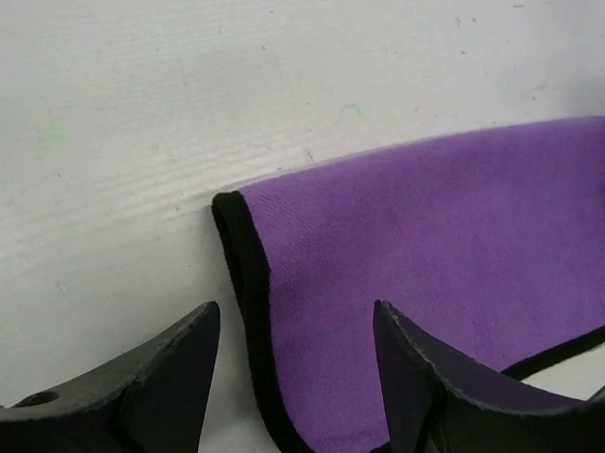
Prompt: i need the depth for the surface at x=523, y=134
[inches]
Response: 10.3

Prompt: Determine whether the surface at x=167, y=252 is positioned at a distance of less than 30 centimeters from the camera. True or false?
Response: True

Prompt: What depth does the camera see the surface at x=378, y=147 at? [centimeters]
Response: 22.9

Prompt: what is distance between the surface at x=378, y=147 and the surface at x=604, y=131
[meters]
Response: 0.177

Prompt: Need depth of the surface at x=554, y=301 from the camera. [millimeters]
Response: 259

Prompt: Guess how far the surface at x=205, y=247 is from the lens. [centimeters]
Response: 18.7

